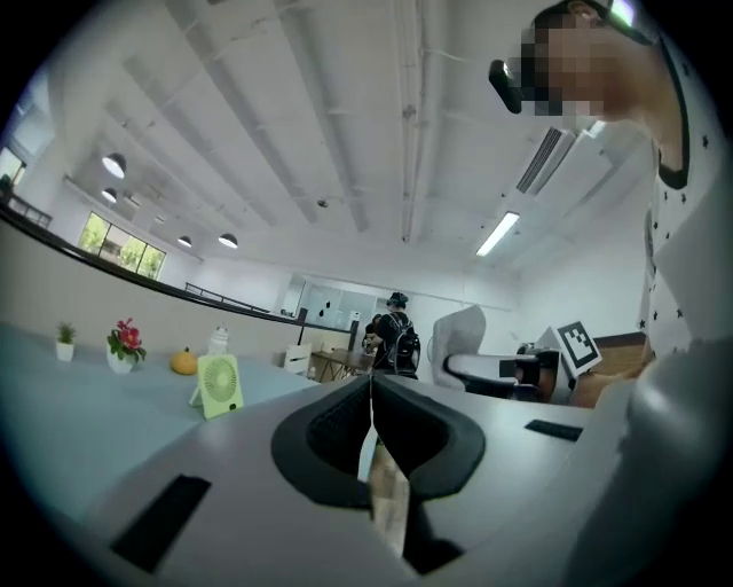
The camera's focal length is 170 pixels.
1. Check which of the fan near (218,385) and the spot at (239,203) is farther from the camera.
spot at (239,203)
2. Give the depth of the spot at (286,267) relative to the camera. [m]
4.49
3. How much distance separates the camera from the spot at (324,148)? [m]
2.27
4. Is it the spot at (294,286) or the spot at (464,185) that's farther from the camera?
spot at (294,286)
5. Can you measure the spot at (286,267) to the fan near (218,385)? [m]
4.64
